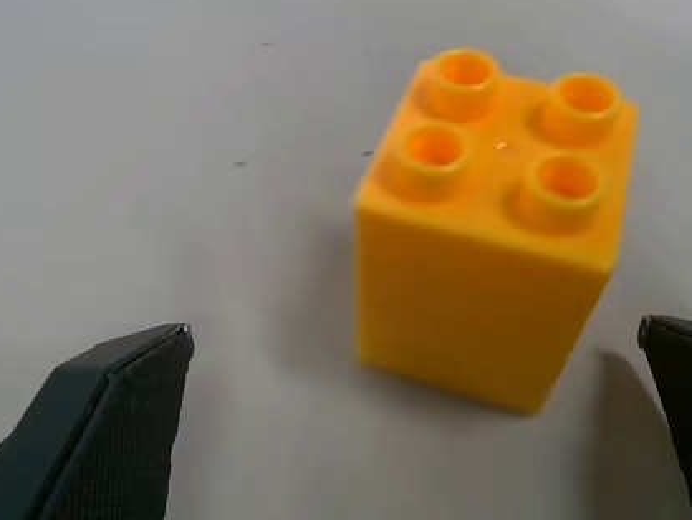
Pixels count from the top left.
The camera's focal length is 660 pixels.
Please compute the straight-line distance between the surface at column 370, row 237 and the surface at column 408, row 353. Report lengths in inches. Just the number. 1
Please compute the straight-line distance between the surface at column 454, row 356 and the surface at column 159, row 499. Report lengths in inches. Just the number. 2
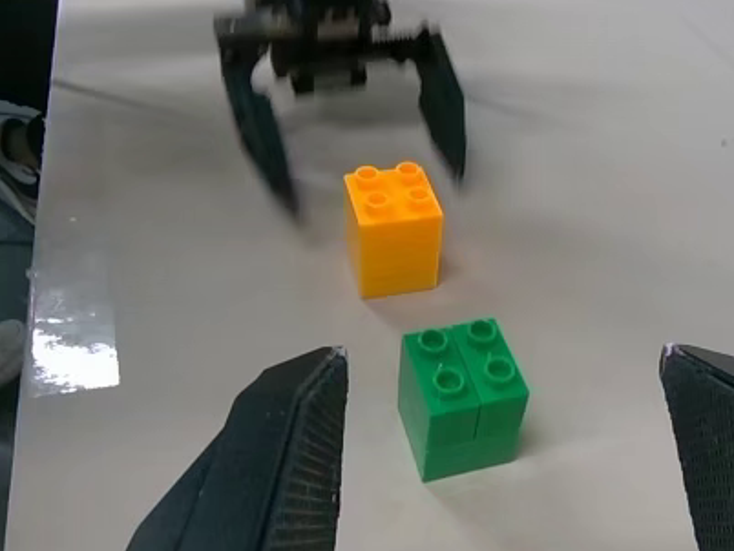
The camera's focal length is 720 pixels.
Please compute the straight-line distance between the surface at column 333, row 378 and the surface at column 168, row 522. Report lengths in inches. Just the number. 1
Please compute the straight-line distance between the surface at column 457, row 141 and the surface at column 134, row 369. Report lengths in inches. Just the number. 6
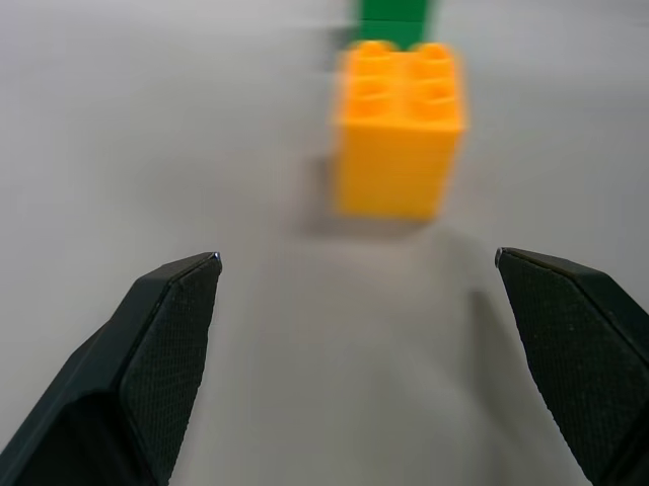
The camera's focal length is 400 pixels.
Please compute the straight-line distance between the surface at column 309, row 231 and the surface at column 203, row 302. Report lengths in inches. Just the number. 2
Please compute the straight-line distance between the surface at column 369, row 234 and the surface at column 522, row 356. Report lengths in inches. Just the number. 2
